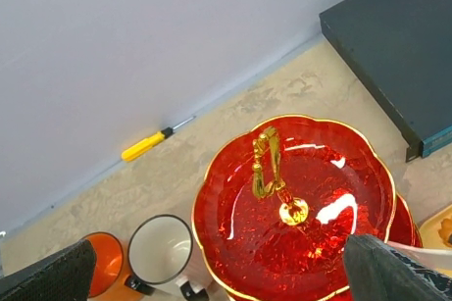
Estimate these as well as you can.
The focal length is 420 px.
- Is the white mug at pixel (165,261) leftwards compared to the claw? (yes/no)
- Yes
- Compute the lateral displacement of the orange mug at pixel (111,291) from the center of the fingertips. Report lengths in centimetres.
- Left 16.5 cm
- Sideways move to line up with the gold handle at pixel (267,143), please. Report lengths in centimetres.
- Right 2.4 cm
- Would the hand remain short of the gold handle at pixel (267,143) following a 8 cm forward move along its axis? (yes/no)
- Yes
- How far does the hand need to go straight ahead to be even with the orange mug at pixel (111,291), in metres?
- 0.166 m
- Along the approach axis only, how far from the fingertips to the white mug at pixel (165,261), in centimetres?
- 20.5 cm
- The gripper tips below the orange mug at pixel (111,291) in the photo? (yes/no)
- No
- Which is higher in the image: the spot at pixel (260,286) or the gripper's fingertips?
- The gripper's fingertips
